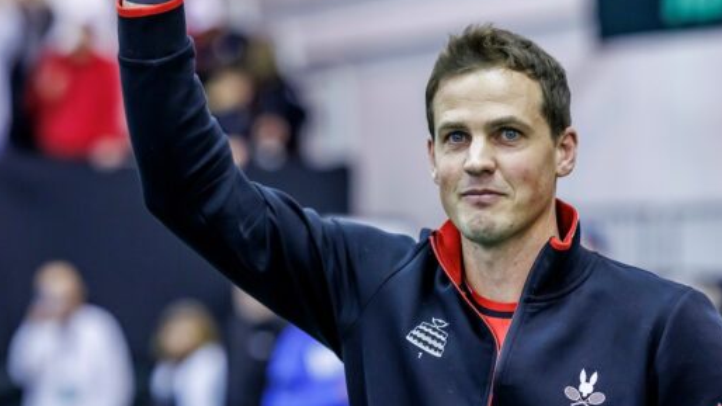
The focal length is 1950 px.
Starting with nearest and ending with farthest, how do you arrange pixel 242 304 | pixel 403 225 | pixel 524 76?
pixel 524 76 → pixel 242 304 → pixel 403 225

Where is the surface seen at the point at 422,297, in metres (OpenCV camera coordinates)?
(0.10, 0.15, 3.16)

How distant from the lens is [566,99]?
10.1 feet

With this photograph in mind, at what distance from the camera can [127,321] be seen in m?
15.0

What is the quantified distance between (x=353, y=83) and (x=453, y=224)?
1377cm

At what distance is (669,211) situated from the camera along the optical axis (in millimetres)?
13039

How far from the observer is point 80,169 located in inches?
575

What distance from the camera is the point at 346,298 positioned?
321 cm

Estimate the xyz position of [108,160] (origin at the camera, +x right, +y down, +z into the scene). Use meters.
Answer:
(-1.89, -0.32, 14.73)

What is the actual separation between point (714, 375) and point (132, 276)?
1227cm

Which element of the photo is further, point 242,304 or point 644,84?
point 644,84

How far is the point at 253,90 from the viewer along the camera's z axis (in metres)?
14.9

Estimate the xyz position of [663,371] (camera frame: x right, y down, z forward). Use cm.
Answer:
(46, 26, 294)

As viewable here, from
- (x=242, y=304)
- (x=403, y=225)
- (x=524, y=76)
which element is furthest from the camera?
(x=403, y=225)

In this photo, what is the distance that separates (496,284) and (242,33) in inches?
525

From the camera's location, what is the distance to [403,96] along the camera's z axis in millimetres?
16352

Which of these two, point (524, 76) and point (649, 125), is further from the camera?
point (649, 125)

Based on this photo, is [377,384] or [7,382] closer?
[377,384]

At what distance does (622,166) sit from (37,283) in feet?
14.5

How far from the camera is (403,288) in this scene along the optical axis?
316 cm

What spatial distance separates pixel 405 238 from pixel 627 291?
43cm

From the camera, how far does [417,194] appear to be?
15942mm

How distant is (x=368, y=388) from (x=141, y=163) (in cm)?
51
